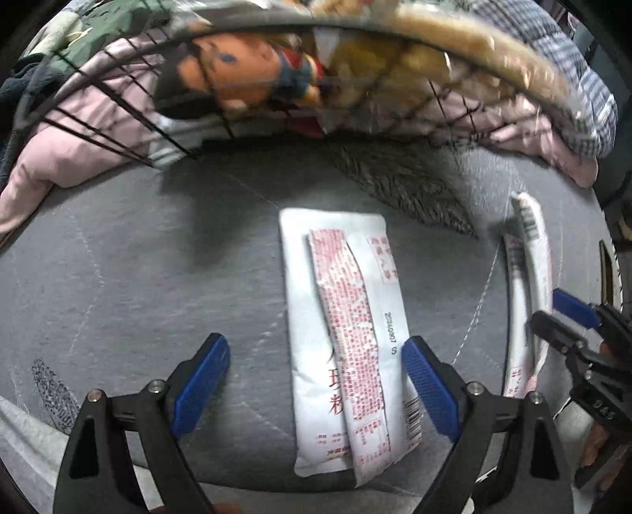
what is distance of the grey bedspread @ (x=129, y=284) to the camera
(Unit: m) around 0.110 metres
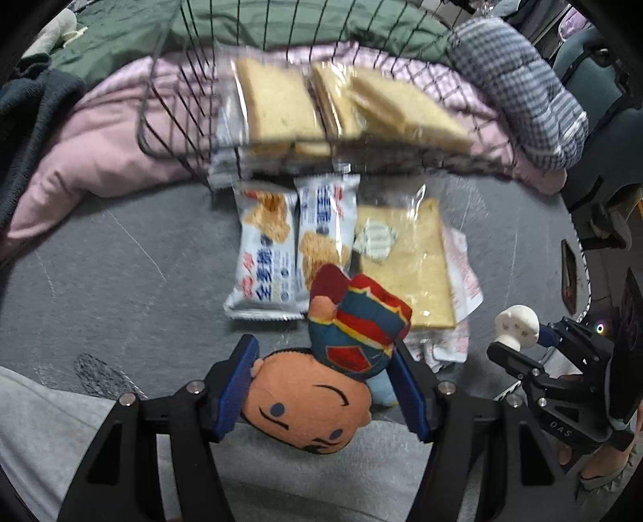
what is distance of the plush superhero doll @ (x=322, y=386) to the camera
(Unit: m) around 0.095 metres
